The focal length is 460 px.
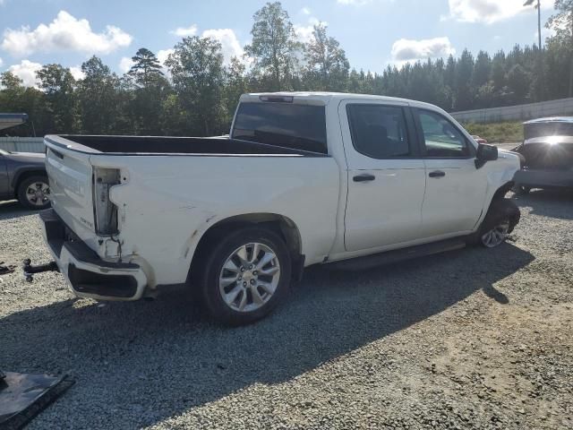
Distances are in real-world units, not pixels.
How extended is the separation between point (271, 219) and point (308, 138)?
3.23 ft

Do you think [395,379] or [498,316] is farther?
[498,316]

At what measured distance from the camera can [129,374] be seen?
3062 millimetres

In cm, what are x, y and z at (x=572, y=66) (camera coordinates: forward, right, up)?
(5916, 3711, 1922)

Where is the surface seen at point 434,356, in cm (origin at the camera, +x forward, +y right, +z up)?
(330, 107, -103)

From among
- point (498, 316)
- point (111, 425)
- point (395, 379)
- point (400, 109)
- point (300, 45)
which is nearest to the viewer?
point (111, 425)

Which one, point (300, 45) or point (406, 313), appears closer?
point (406, 313)

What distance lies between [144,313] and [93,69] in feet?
237

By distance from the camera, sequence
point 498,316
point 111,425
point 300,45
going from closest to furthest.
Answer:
point 111,425, point 498,316, point 300,45

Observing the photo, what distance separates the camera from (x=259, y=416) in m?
2.64

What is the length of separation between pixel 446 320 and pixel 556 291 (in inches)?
57.2

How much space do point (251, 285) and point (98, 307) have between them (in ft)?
4.98

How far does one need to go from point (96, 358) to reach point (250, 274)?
127 centimetres

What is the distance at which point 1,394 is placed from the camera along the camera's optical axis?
8.91 ft

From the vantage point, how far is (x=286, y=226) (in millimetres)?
3934

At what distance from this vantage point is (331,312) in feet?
13.3

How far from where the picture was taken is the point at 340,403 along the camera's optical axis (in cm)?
276

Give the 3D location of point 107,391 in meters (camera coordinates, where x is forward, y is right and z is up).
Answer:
(2.86, -1.12, -1.10)

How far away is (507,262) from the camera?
544 cm

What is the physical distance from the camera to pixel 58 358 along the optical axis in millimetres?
3246

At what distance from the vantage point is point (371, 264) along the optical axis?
4477 millimetres

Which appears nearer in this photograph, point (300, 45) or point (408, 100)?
point (408, 100)

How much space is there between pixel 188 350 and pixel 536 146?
8.66 m
